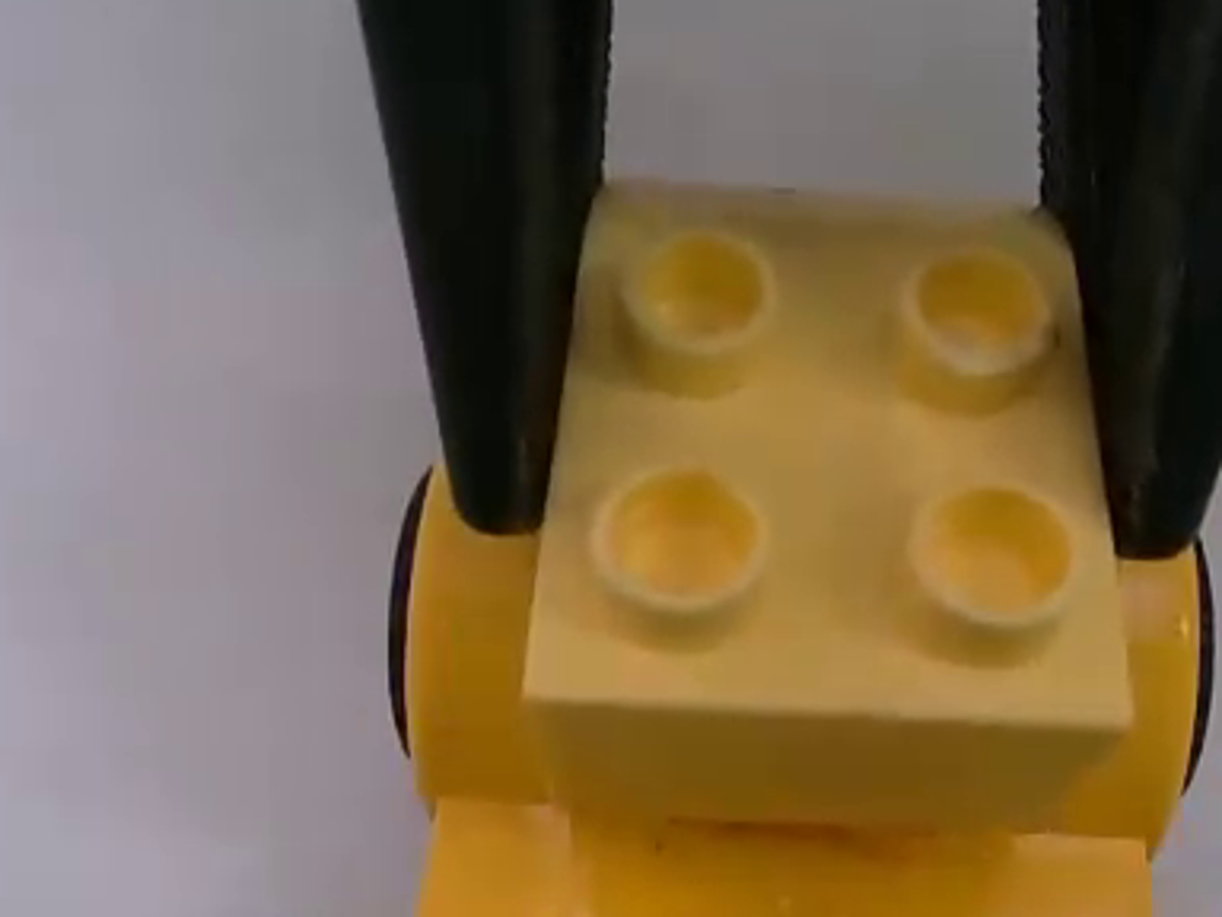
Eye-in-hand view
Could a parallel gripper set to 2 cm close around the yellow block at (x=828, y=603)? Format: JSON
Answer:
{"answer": false}
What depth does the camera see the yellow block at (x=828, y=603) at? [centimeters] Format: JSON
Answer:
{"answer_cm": 6.9}
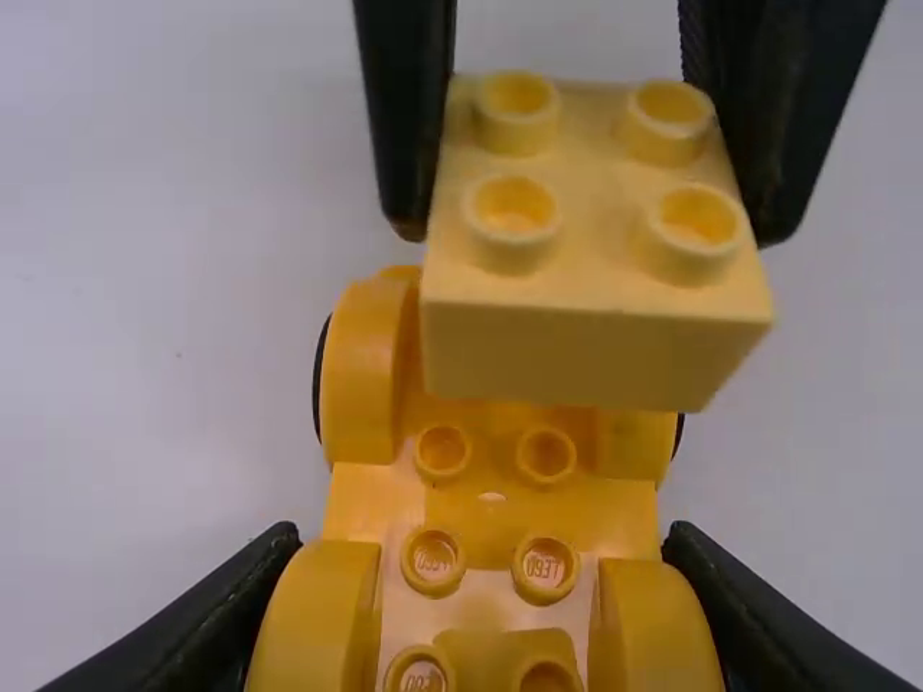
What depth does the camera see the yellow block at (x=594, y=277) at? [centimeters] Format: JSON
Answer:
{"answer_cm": 5.3}
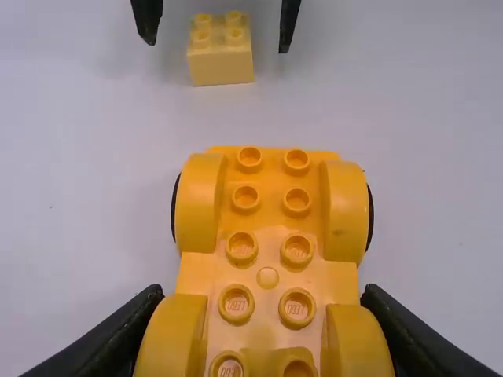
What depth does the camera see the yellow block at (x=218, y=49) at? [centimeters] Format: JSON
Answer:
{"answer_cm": 15.0}
